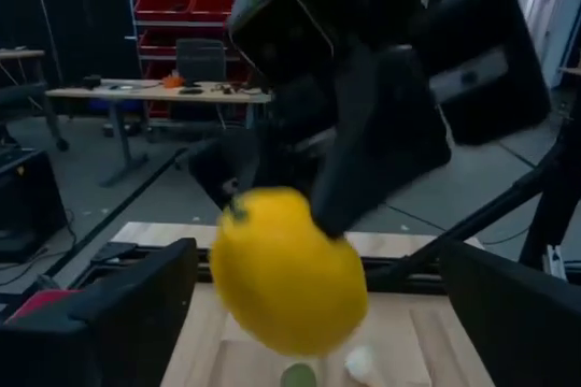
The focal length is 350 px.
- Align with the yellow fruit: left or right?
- Left
